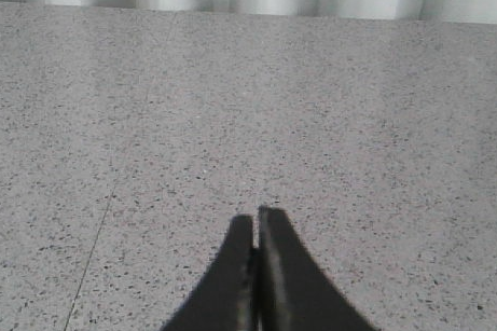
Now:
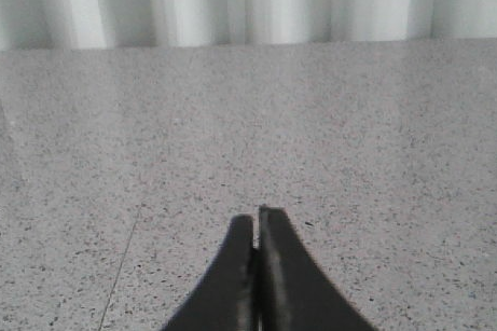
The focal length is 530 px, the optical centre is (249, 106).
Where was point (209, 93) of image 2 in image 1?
[189, 68]
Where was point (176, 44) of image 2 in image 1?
[156, 7]
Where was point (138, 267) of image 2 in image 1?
[105, 269]
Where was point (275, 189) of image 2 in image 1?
[252, 185]
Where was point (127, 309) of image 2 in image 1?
[92, 318]
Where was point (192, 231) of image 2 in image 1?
[163, 229]
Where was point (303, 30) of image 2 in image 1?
[290, 2]
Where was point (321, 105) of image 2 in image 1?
[305, 90]
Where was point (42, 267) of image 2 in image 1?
[3, 264]
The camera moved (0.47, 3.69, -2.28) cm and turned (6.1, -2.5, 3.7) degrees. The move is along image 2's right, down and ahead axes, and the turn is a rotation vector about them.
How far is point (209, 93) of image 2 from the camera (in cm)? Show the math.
Match in image 1: (189, 68)
Lens distortion: small
With the camera's turn undone = (189, 68) rotated by (-6.1, 2.5, -3.7) degrees = (212, 128)
Shift in y = 128 - 93 = 35 px
Pixels from centre = 128 - 106 = 22 px
Depth = (focal length · move down - pixels from centre · move ahead) / shift = (530 · 3.69 - 22 · (-2.28)) / 35 = (1955.7 - (-50.16)) / 35 = 2005.86 / 35 = 57.3 cm
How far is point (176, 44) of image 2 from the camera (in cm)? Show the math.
Match in image 1: (156, 7)
Lens distortion: small
With the camera's turn undone = (156, 7) rotated by (-6.1, 2.5, -3.7) degrees = (177, 70)
Shift in y = 70 - 44 = 26 px
Pixels from centre = 70 - 106 = -36 px
Depth = (focal length · move down - pixels from centre · move ahead) / shift = (530 · 3.69 - (-36) · (-2.28)) / 26 = (1955.7 - 82.08) / 26 = 1873.62 / 26 = 72.1 cm
